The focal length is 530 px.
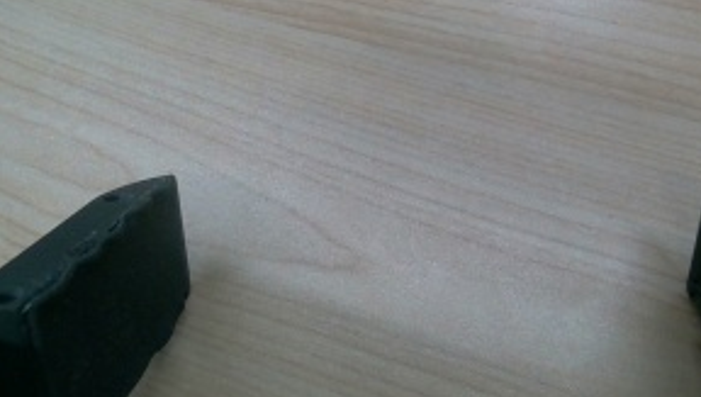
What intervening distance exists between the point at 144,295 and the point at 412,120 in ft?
0.206

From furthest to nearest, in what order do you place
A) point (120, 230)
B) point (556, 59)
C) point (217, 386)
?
point (556, 59) > point (217, 386) > point (120, 230)

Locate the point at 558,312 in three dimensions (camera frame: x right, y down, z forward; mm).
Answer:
(38, 21, 95)

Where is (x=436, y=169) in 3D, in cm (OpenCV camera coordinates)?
(1.8, -0.6, 10.8)

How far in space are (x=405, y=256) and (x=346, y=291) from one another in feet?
0.042

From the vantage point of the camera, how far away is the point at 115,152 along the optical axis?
11.5cm

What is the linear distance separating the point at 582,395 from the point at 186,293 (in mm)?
73

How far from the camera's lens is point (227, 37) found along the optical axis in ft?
0.410

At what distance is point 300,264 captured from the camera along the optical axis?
10.3 cm

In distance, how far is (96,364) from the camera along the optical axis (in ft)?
0.225

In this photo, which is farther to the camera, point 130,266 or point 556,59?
point 556,59

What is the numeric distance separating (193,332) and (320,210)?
0.104ft

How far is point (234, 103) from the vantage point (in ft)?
0.386

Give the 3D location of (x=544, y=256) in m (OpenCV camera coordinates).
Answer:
(0.037, 0.011, 0.099)

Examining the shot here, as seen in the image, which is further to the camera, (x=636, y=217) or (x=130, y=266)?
(x=636, y=217)

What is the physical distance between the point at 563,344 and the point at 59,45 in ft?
0.419

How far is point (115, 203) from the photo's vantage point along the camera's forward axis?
0.076 m

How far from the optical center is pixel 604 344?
0.303 feet

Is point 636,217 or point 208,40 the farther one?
point 208,40

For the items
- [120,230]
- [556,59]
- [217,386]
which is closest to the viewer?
[120,230]

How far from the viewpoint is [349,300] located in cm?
9.9

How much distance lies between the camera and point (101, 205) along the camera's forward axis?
0.250 feet
